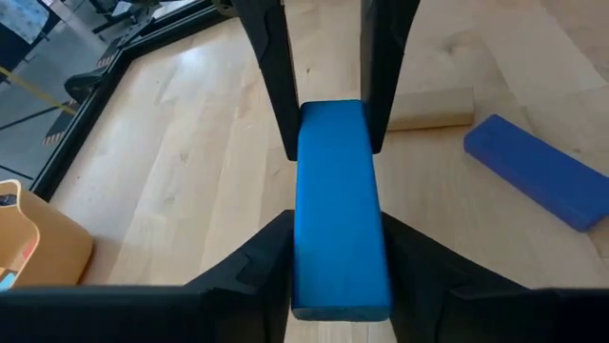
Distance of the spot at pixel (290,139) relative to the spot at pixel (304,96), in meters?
About 0.189 m.
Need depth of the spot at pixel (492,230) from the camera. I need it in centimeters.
About 16.5 cm.
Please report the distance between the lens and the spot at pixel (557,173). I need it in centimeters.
About 15.6 cm.
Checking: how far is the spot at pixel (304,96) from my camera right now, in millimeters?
About 293 mm.
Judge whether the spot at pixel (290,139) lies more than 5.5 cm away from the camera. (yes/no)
Yes.
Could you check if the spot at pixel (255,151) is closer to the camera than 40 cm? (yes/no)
Yes.
